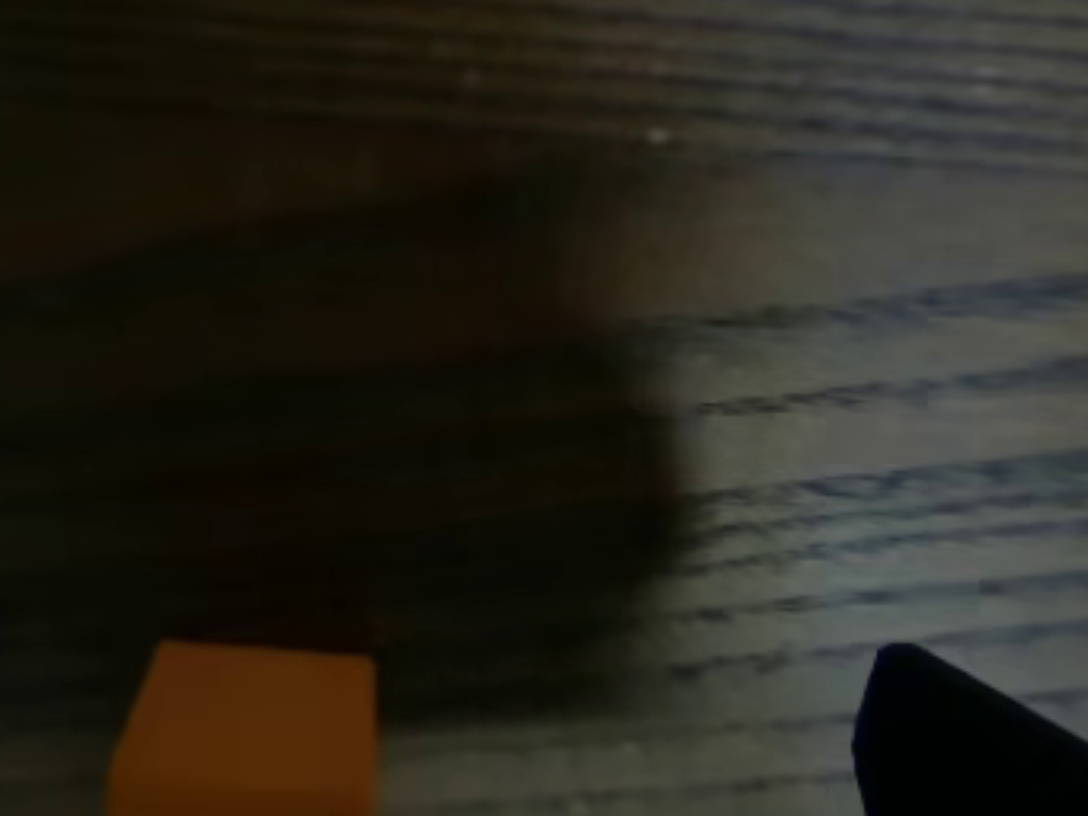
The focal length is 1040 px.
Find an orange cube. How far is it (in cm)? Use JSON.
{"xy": [248, 750], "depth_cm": 10.4}
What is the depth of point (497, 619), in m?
0.12
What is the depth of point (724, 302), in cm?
11.7
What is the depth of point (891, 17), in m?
0.11
